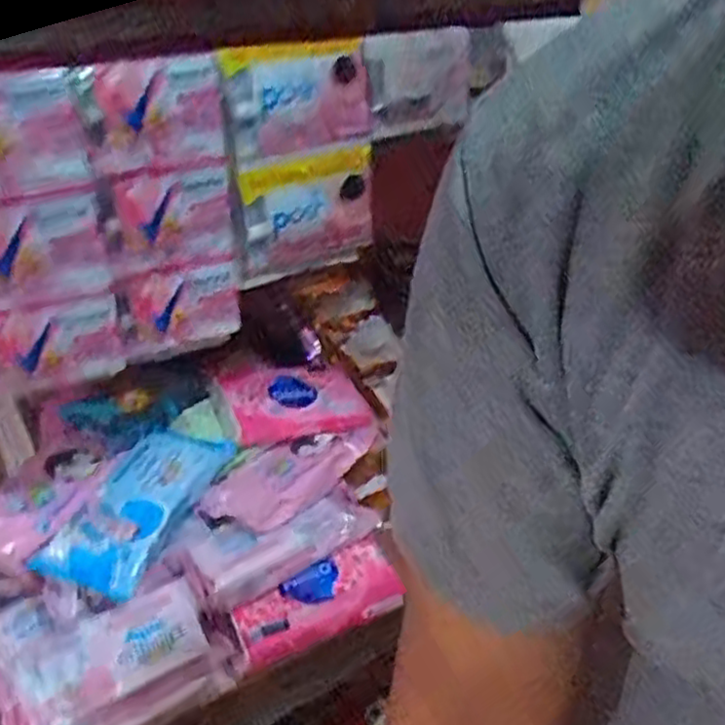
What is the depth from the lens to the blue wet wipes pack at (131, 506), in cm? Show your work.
Edges: (28, 565), (236, 446)
Real size parallel to the image plane ~ 23.4 cm
Size in pixels = sqrt((236 - 28)**2 + (565 - 446)**2) = 240 px
Focal length ~ 720 px
Depth = focal length * real size / size in pixels = 720 * 23.4 / 240 = 70.2 cm
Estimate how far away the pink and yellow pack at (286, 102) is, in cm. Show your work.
Edges: (227, 104), (369, 79)
Real size parallel to the image plane ~ 12.3 cm
Size in pixels = sqrt((369 - 227)**2 + (104 - 79)**2) = 144 px
Depth = focal length * real size / size in pixels = 720 * 12.3 / 144 = 61.5 cm
